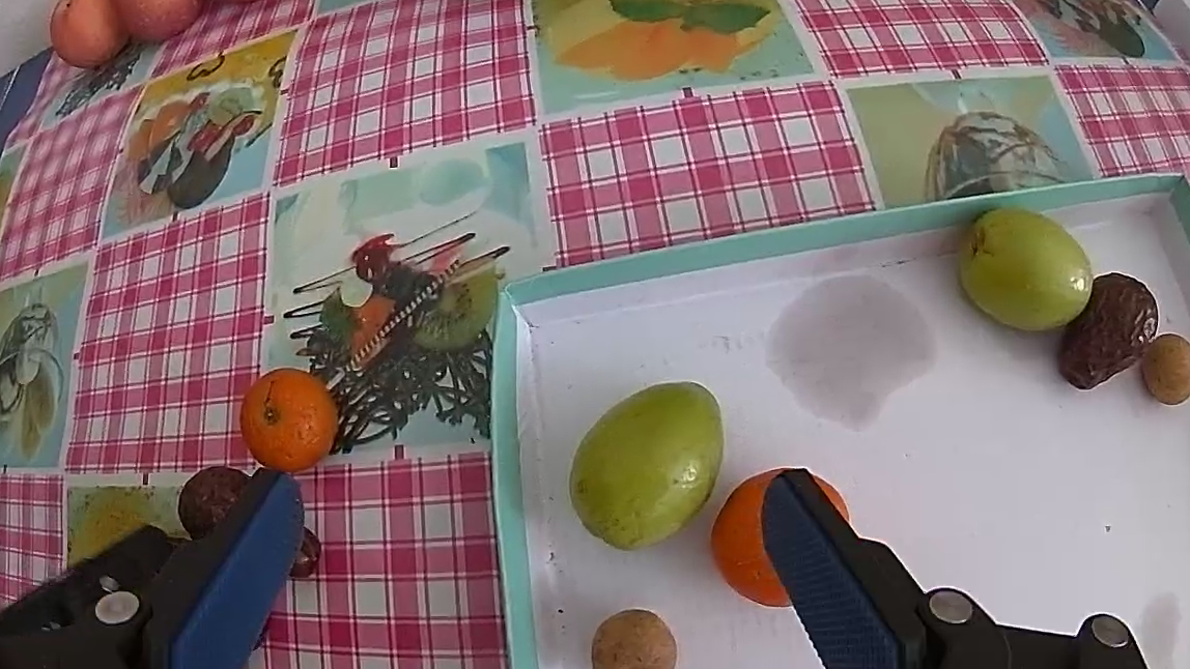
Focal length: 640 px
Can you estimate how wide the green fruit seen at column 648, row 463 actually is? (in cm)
Somewhere near 5.0cm.
